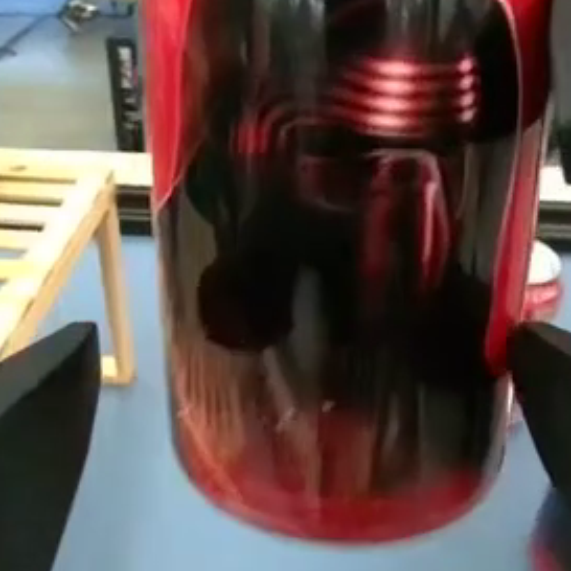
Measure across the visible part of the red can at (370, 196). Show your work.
Physical size ≈ 5.7 cm
Edges: (153, 196), (534, 196)
Apparent size = 534 - 153 = 381 px
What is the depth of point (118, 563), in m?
0.410
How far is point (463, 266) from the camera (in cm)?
9.6
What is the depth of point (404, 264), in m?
0.094
